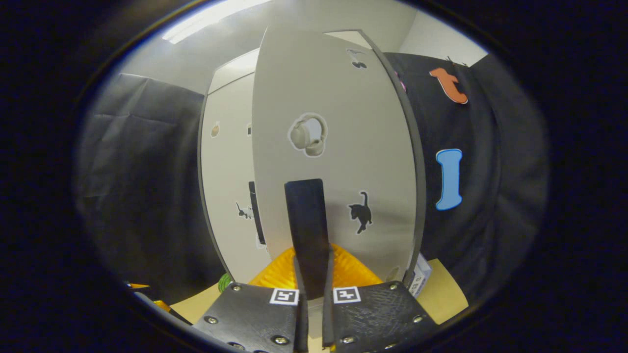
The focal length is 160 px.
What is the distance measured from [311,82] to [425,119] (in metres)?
0.534

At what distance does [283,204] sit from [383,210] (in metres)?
0.102

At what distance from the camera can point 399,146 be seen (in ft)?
0.493

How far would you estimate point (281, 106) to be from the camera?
14.4 cm

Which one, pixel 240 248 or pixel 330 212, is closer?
pixel 330 212

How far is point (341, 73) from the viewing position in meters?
0.147

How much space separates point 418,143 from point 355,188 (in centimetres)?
9.8

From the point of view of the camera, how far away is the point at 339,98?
0.147m

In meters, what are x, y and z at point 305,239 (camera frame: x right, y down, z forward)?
(-0.008, 0.053, 0.117)

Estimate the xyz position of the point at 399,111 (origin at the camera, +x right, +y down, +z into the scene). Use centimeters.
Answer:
(9.9, -9.3, 14.9)

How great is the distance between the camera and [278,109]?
0.144m

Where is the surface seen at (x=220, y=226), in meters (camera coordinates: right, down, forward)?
(-0.149, 0.082, 0.205)

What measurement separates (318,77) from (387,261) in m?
0.262

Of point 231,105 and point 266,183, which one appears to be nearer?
point 266,183

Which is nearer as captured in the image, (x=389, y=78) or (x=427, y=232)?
(x=389, y=78)

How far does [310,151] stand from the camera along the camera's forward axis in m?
0.146

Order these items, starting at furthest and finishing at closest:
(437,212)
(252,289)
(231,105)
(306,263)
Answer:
1. (437,212)
2. (231,105)
3. (306,263)
4. (252,289)

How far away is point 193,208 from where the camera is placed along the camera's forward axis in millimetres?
350

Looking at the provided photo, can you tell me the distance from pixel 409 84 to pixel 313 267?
2.402 ft

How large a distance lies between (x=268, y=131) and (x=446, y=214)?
796mm

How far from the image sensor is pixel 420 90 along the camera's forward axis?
428mm

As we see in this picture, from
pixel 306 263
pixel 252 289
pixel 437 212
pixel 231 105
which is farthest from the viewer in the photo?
pixel 437 212

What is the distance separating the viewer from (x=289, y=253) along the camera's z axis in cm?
11.8
